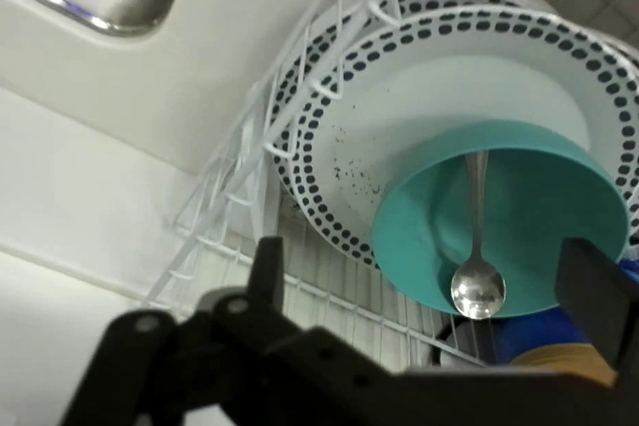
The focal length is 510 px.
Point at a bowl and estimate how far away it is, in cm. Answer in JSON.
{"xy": [554, 200], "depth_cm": 37.7}
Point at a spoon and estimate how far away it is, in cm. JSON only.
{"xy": [477, 281], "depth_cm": 41.1}
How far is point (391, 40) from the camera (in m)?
0.32
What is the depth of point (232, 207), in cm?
43.6
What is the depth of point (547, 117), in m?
0.36
